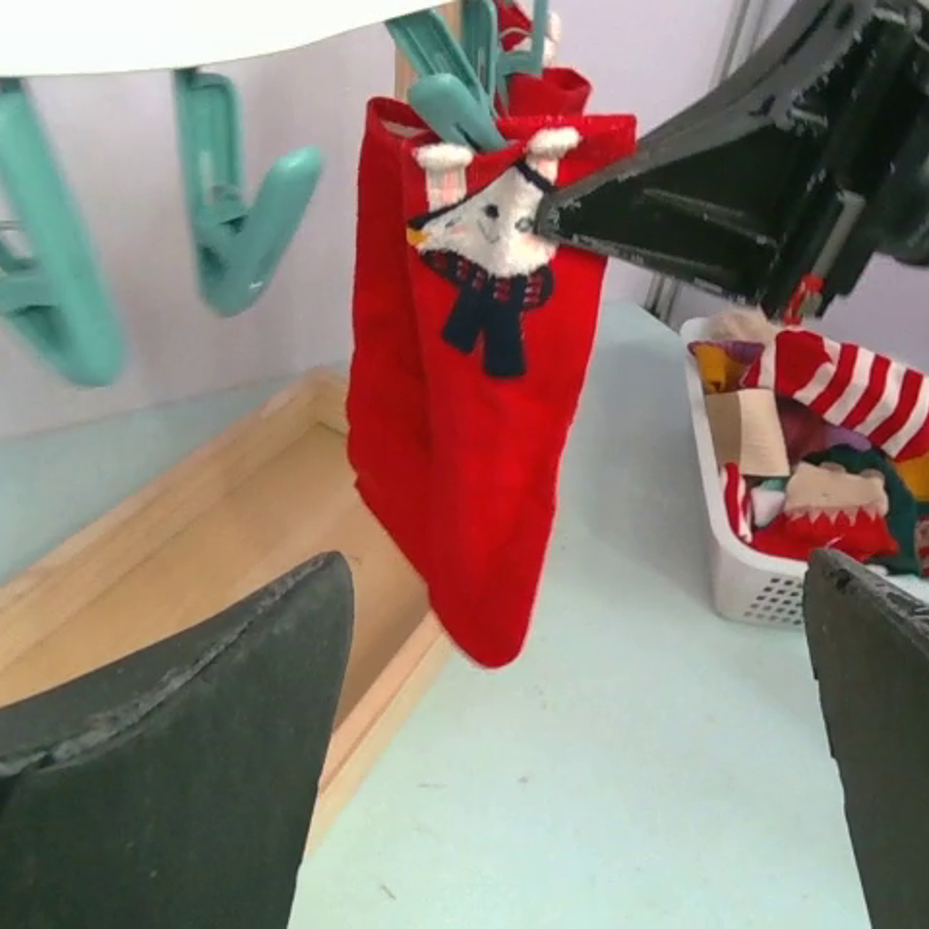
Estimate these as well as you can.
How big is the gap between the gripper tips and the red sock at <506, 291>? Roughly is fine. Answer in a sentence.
Distance from the claw tips to the red sock at <506, 291> is estimated at 16 cm.
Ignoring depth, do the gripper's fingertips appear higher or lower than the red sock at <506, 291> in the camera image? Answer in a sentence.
In the camera image, the gripper's fingertips appear lower than the red sock at <506, 291>.
